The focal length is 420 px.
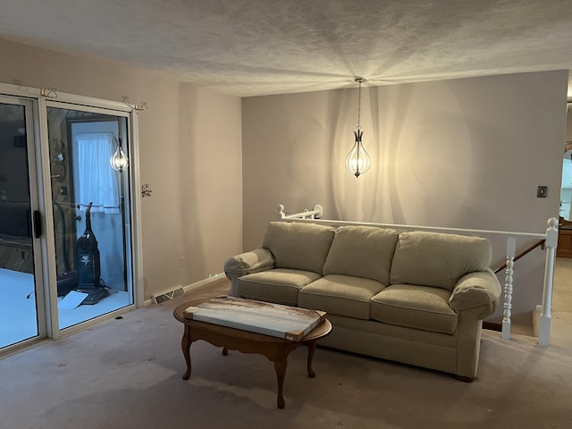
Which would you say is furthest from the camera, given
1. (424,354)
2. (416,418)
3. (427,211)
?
(427,211)

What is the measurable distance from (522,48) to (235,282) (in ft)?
9.67

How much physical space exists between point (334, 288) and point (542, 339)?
5.54 feet

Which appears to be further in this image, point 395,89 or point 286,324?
point 395,89

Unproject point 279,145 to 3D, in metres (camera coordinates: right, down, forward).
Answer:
(-0.09, -0.90, 5.40)

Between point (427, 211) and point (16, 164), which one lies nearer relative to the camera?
point (16, 164)

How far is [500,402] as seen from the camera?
2502mm

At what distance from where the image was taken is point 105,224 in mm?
4027

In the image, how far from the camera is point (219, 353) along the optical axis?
124 inches

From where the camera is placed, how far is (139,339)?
3408 millimetres

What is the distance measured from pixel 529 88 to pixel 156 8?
3.54m

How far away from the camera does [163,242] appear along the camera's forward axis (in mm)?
4453

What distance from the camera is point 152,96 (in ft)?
13.8

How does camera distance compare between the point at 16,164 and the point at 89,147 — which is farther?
the point at 89,147

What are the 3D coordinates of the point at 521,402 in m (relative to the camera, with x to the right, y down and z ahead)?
(1.41, 1.13, 2.50)

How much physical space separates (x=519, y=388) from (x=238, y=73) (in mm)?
3450

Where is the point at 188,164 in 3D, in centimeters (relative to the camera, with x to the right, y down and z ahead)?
(-111, -57, 471)

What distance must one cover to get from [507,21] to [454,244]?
1.58 metres

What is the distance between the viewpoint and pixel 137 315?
3957 mm

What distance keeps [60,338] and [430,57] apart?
3807 millimetres

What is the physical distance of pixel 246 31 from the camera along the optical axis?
278cm

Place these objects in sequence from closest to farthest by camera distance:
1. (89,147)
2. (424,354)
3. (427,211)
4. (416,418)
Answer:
(416,418) → (424,354) → (89,147) → (427,211)

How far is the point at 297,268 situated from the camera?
3.82 metres
